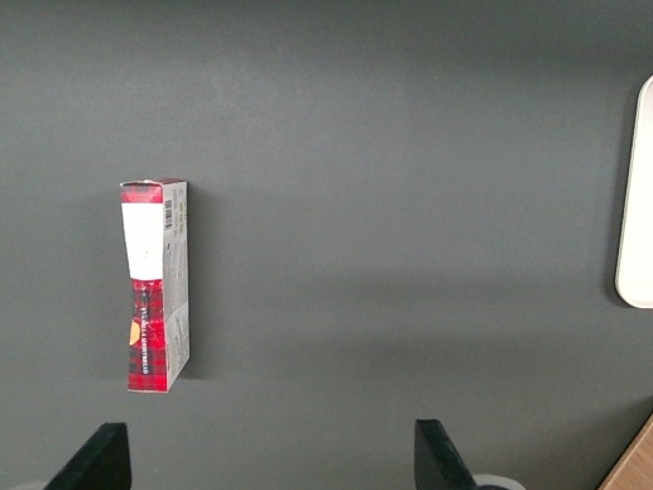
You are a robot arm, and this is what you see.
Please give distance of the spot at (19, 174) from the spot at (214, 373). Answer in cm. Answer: 30.6 cm
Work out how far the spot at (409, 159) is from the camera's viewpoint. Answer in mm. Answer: 540 mm
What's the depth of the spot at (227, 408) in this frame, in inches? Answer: 22.3 in
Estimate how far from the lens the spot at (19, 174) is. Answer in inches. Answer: 20.4 in
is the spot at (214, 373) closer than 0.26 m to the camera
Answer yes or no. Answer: no
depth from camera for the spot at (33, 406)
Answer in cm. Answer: 55.4 cm
